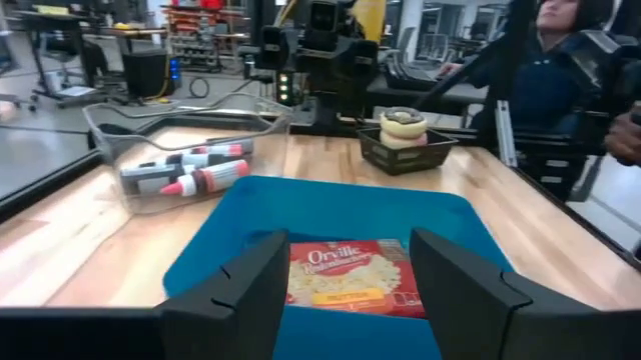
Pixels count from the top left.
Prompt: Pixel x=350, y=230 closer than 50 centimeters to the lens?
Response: yep

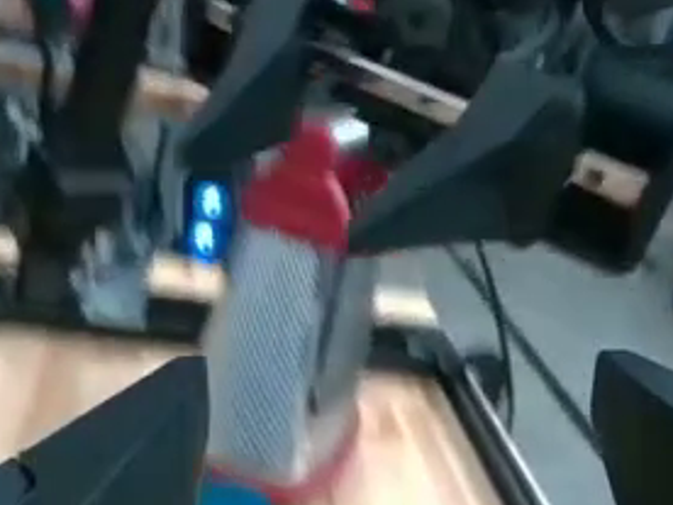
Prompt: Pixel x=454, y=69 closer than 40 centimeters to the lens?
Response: yep

